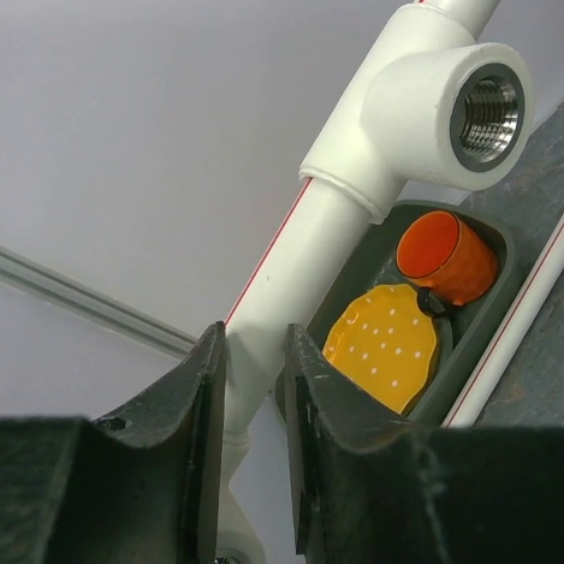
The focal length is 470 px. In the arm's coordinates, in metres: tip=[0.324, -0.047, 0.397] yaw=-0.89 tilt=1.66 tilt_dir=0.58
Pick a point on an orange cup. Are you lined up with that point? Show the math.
Orange cup: pixel (441, 256)
Where the gripper would land if lowered vertically: (258, 336)
Offset right in the picture: about -0.044 m (measured parallel to the ground, though from here the point appears right of the landing spot)
Offset up in the picture: about 0.300 m
Picture right, in the arm's axes = (cos(yaw), sin(yaw)) = (cos(-0.89), sin(-0.89)) = (0.629, -0.777)
Picture up, in the arm's axes = (-sin(yaw), cos(yaw)) = (0.777, 0.629)
Move = offset right * picture right + offset up * picture up = -0.044 * (0.629, -0.777) + 0.300 * (0.777, 0.629) = (0.205, 0.223) m
Target = tip + move = (0.324, -0.047) + (0.205, 0.223) = (0.529, 0.176) m
Distance to move = sqrt(0.205^2 + 0.223^2) = 0.303 m
Lined up (within 0.02 m)? 0.303 >= 0.02, so no
